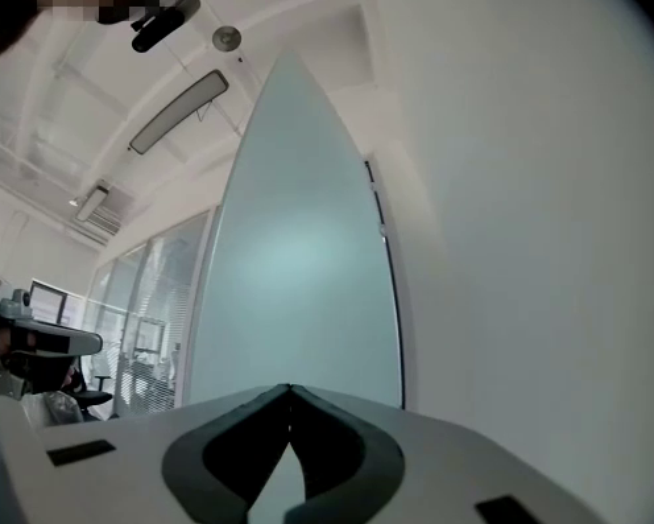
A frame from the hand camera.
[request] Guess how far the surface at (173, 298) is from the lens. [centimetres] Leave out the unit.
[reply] 132.9
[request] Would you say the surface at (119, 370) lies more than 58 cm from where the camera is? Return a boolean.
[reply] True
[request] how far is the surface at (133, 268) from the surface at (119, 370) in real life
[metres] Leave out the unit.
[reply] 1.227
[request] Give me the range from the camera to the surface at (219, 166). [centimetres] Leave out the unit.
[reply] 196.6
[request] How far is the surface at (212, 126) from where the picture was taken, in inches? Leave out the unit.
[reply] 83.3
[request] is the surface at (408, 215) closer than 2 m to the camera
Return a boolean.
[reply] True
